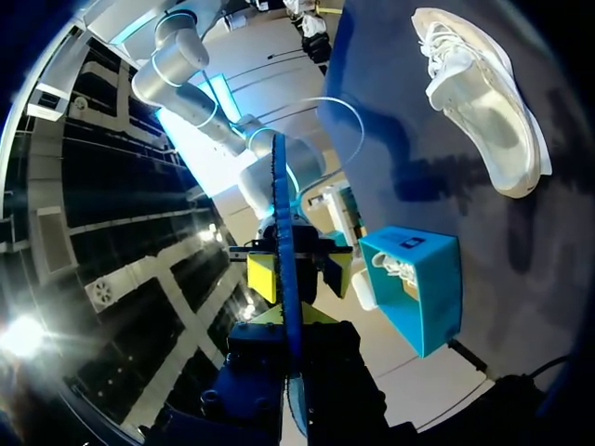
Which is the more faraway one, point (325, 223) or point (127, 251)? point (127, 251)
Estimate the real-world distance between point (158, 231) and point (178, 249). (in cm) around 75 centimetres
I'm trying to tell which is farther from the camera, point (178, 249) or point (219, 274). point (219, 274)
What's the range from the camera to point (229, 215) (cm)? around 226 centimetres
